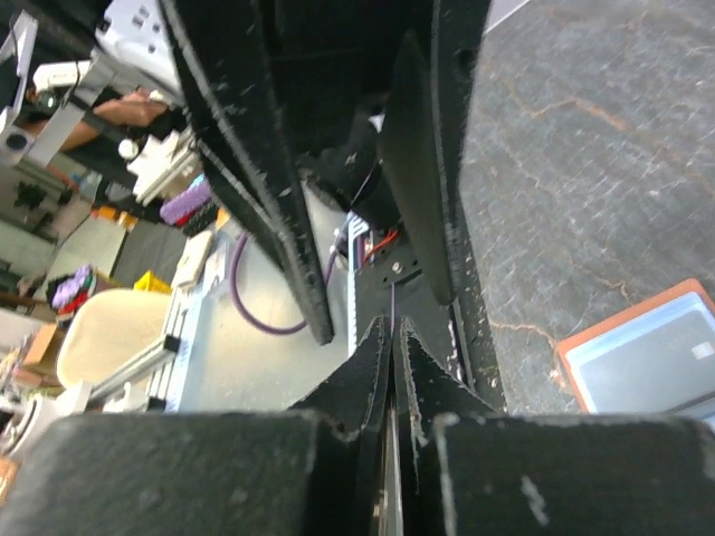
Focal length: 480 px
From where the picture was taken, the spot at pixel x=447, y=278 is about 163 mm away.
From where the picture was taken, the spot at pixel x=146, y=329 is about 1373 mm away.
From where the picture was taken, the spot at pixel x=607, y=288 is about 347 mm away.
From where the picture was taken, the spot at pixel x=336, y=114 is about 180 mm away.
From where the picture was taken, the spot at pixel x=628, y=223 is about 359 mm away.
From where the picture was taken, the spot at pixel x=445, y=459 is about 32 mm away.
